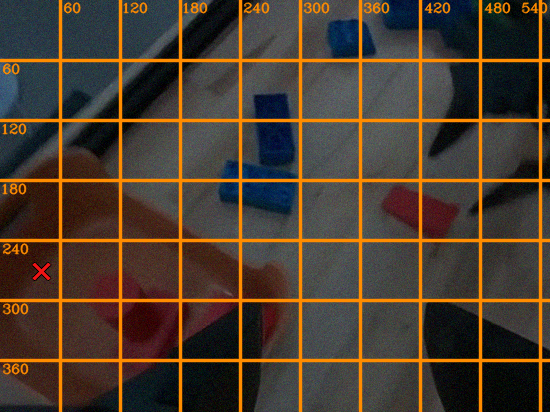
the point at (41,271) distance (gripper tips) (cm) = 31.7
